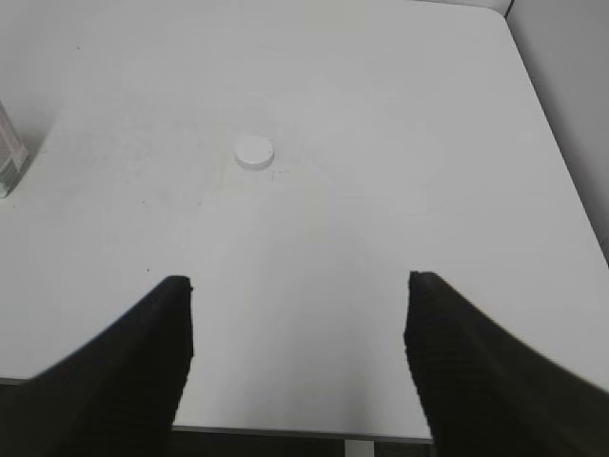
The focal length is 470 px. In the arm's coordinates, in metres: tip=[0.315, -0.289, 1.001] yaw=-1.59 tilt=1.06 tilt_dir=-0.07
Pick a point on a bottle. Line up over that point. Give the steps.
Bottle: at (13, 152)
Going straight down, the gripper lands: below the picture
Offset right in the picture ≈ -0.232 m
Offset up in the picture ≈ 0.247 m
Picture right, in the arm's axes = (cos(yaw), sin(yaw)) = (cos(-1.59), sin(-1.59)) = (-0.019, -1.000)
Picture up, in the arm's axes = (-sin(yaw), cos(yaw)) = (1.000, -0.019)
Move = offset right × picture right + offset up × picture up = -0.232 × (-0.019, -1.000) + 0.247 × (1.000, -0.019) = (0.251, 0.227) m
New position = tip + move = (0.315, -0.289) + (0.251, 0.227) = (0.566, -0.062) m
Distance to move = √(0.251² + 0.227²) = 0.338 m
Lined up before moving (within 0.02 m)? 0.338 ≥ 0.02, so no
